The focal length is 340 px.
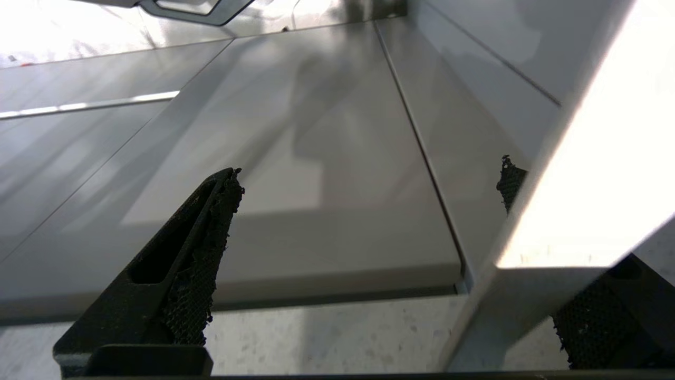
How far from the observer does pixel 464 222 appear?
214 mm

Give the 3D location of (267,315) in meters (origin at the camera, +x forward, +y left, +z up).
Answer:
(0.149, 0.031, -0.054)

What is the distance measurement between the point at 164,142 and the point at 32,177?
0.125 meters

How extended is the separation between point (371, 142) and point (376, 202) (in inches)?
3.36

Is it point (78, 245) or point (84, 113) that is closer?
point (78, 245)

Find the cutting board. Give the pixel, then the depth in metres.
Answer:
(580, 184), 0.055 metres

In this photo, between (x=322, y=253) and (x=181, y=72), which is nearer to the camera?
(x=322, y=253)

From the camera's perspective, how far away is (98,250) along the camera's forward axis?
233mm

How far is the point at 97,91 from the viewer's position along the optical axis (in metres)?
0.545

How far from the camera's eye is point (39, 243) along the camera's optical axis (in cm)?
24.8

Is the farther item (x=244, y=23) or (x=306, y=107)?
(x=244, y=23)

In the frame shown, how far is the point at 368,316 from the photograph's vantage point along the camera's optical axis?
0.143 m

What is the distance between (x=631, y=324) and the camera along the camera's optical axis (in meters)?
0.063

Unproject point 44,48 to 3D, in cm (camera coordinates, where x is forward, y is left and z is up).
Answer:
(80.4, 69.6, 33.8)

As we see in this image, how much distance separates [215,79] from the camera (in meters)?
0.510

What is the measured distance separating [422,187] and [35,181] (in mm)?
360

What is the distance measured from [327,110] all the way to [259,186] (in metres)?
0.143

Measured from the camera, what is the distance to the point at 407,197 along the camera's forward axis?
242mm
